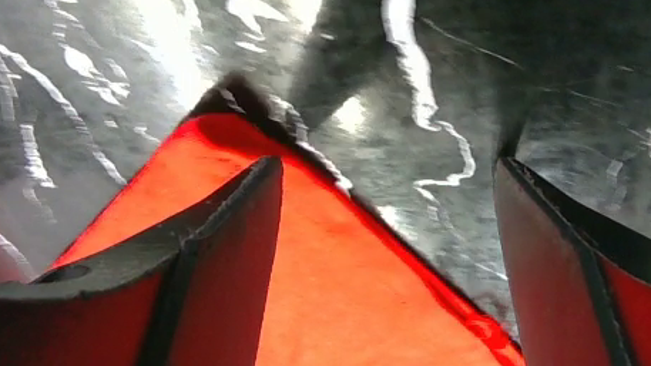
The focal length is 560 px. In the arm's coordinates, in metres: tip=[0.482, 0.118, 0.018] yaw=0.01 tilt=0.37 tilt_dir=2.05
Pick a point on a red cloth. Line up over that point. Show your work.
Red cloth: at (375, 353)
Where the gripper would land: (386, 161)
Gap right in the picture: about -0.007 m
Gap up in the picture: about -0.094 m
Picture right, in the arm's axes = (cos(yaw), sin(yaw)) = (cos(0.01), sin(0.01)) = (1.000, 0.010)
Picture up, in the arm's axes = (-sin(yaw), cos(yaw)) = (-0.010, 1.000)
Move = gap right * picture right + gap up * picture up = -0.007 * (1.000, 0.010) + (-0.094) * (-0.010, 1.000) = (-0.006, -0.094) m
New position = tip + move = (0.482, 0.118) + (-0.006, -0.094) = (0.476, 0.024) m
Length of the move = sqrt((-0.006)^2 + (-0.094)^2) = 0.094 m
Lined up before the move (within 0.02 m)? 0.094 >= 0.02, so no
